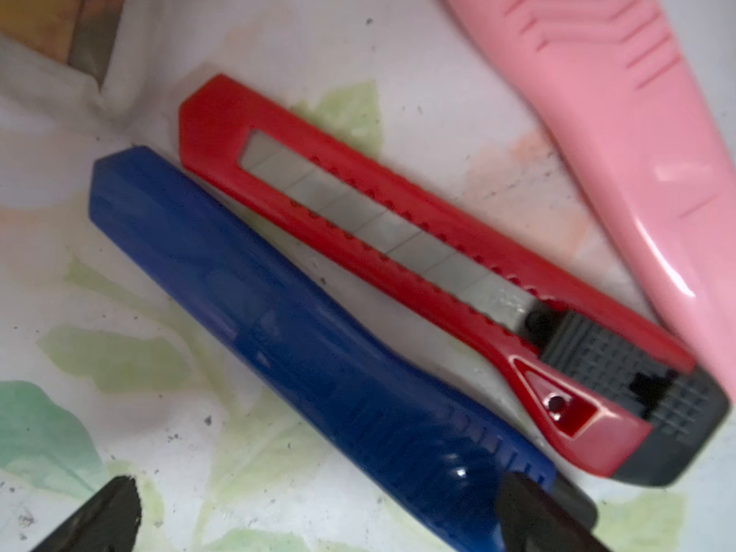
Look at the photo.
Input: What's the depth of the spot at pixel (0, 491) in this frame?
Output: Roughly 10.8 centimetres.
Input: What's the z-distance of the spot at pixel (653, 306) from the camera?
Output: About 11.3 centimetres from the camera.
Input: depth from camera for the spot at pixel (113, 230)
Output: Looks like 9.1 centimetres.
Input: Distance of the spot at pixel (0, 491) relative to the spot at pixel (224, 16)?
Output: About 15.2 centimetres, straight-line.
